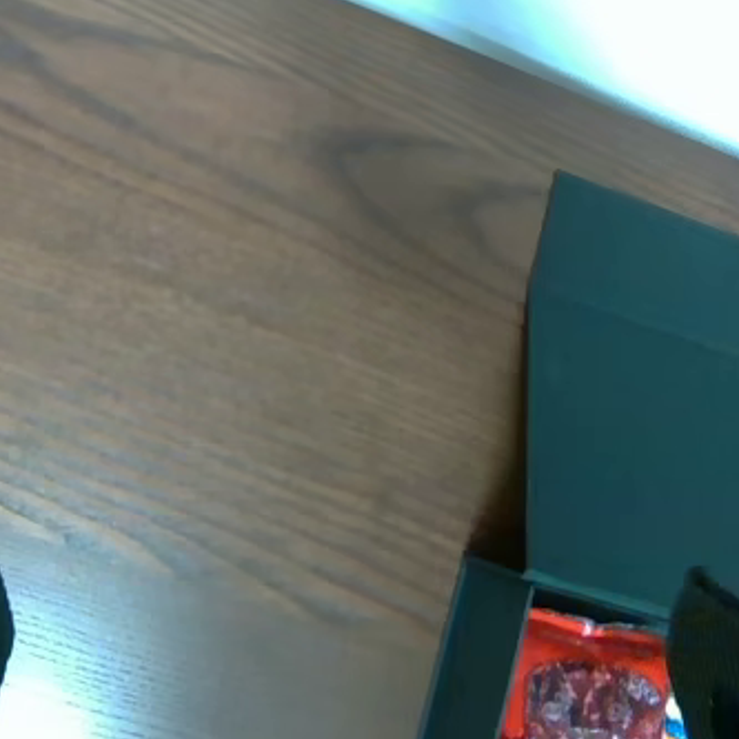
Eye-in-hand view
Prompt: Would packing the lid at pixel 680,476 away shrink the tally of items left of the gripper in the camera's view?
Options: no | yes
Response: no

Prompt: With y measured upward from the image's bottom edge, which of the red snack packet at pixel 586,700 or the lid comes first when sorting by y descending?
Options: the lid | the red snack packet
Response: the lid

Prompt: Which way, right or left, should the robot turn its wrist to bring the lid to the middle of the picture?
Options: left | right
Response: right

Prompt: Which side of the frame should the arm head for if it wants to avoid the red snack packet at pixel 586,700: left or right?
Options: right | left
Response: left

